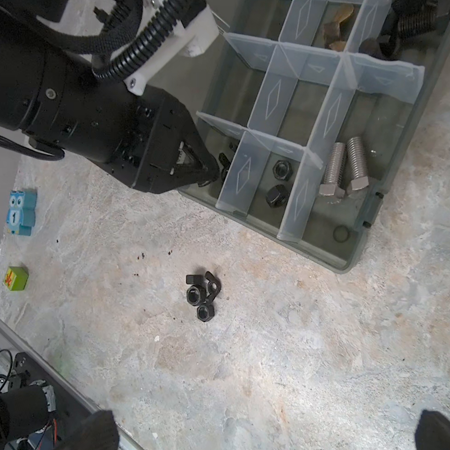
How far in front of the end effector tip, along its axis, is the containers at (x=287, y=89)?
Roughly 28.6 cm.
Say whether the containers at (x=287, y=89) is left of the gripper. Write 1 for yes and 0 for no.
0
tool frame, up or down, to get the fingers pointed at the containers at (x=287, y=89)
Up.
